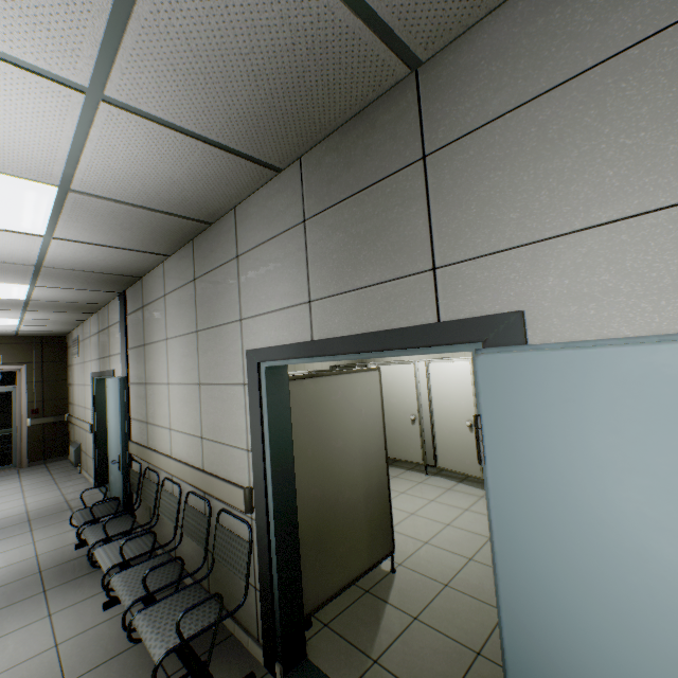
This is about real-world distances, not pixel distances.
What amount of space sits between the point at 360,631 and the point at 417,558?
108 cm

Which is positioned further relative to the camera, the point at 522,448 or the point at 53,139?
the point at 53,139

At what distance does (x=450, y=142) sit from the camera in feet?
4.50

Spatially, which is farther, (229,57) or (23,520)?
(23,520)

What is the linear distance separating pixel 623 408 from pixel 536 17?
1.30 metres

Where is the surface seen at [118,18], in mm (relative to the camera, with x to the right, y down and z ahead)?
(-767, -1112, 1177)

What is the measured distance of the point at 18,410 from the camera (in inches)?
334

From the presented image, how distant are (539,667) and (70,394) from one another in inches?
431

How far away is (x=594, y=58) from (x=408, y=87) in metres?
0.72

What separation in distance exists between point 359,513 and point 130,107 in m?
3.20

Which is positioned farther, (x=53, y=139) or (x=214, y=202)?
(x=214, y=202)

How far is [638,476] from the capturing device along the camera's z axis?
0.88 m

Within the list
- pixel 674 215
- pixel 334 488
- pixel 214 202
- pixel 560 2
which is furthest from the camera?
pixel 334 488

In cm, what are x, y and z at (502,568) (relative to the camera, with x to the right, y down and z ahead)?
(55, 78, 115)

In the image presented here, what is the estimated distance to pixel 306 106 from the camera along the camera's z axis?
1627 mm

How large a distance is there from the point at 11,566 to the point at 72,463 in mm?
4567

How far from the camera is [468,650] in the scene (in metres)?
2.35

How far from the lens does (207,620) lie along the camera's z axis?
218cm

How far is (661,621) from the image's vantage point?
85 cm

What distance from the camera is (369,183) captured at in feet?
5.50

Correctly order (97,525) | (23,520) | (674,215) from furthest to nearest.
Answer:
(23,520), (97,525), (674,215)

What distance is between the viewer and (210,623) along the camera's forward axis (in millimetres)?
2150

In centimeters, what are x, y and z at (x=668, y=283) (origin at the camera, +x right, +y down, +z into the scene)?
(90, -15, 93)
